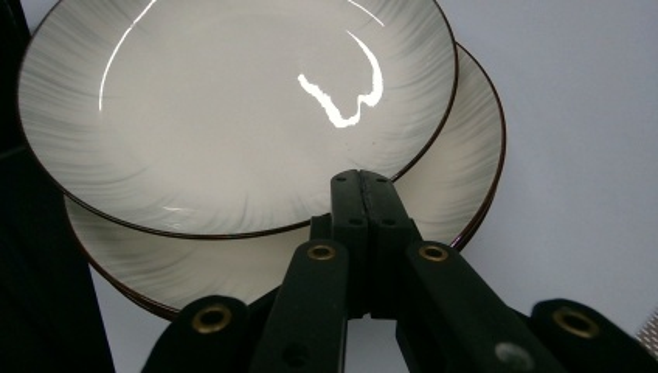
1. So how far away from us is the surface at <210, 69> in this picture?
7 inches
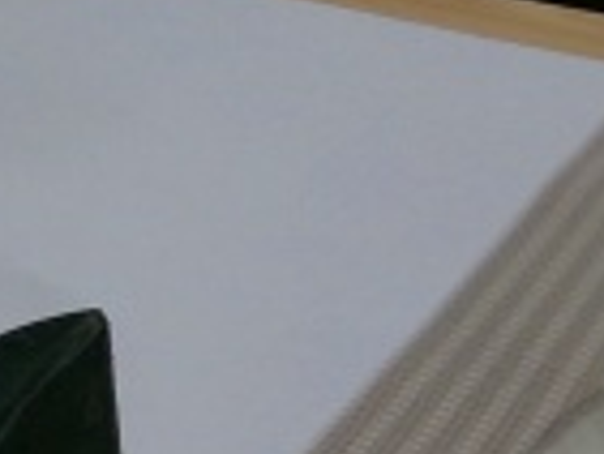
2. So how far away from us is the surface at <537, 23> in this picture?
20 inches
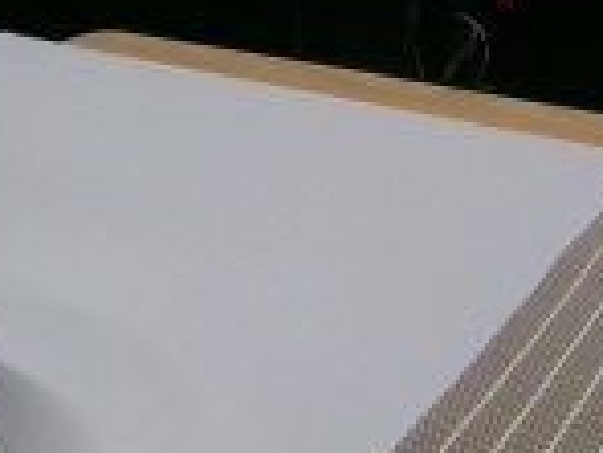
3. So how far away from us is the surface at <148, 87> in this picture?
22 inches
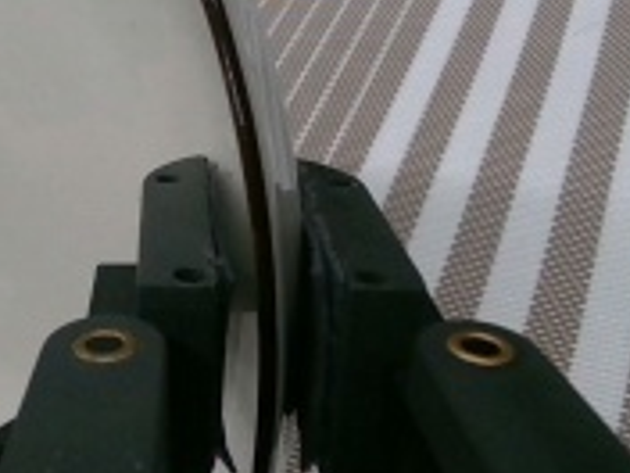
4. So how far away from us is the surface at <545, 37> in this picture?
10 inches
